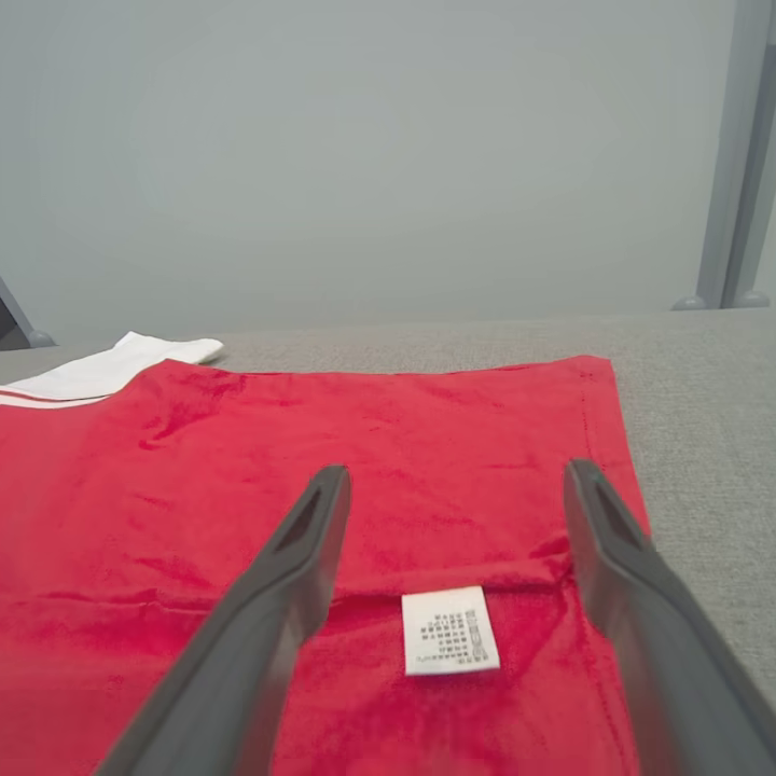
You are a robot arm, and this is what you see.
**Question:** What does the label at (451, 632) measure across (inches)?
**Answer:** Something like 1 inch.

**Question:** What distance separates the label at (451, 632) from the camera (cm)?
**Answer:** About 16 centimeters.

